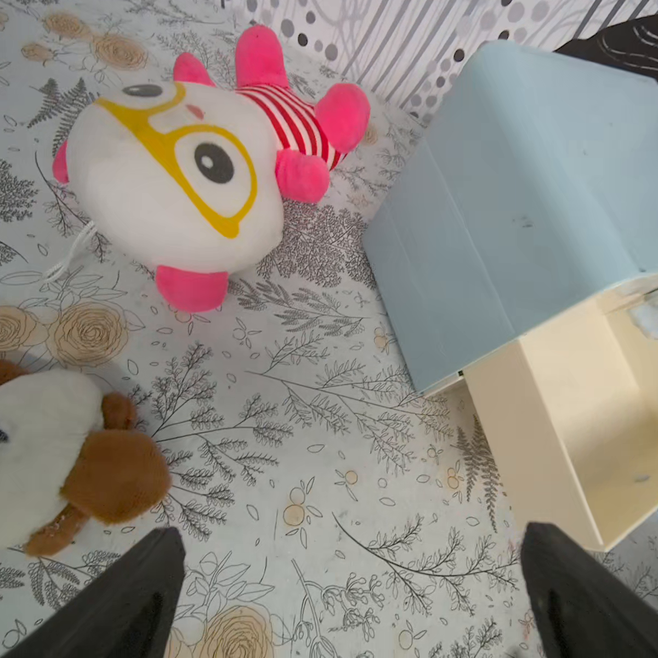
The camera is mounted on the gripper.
Measured from the camera, the plush toy located at <50, 460> is 0.163 meters away.
The left/right displacement of the plush toy located at <50, 460> relative to the tool tip is 0.131 meters to the left.
